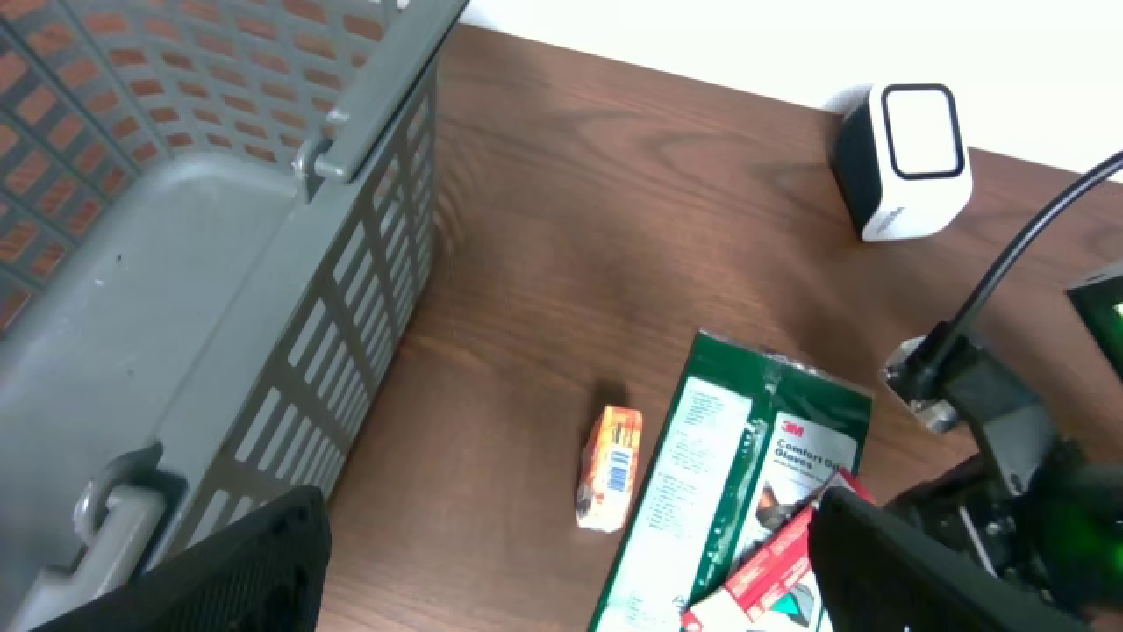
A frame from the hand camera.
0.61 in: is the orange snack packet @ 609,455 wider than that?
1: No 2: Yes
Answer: 2
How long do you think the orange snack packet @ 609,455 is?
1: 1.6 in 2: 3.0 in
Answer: 2
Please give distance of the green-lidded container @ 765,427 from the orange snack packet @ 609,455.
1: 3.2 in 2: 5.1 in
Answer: 2
